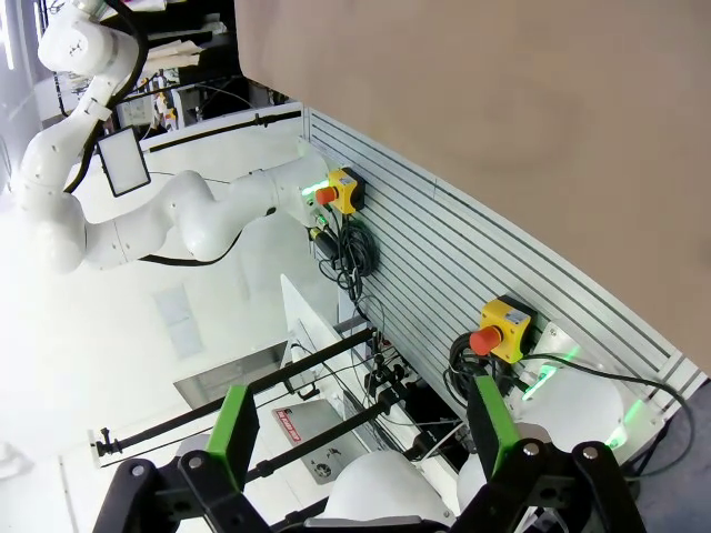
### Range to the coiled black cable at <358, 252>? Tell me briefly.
Maybe 39.2 in.

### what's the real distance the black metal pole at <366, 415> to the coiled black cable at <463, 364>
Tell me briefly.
Close to 12.6 in.

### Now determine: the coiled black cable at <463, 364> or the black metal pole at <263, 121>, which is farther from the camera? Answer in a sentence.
The black metal pole lies farther out.

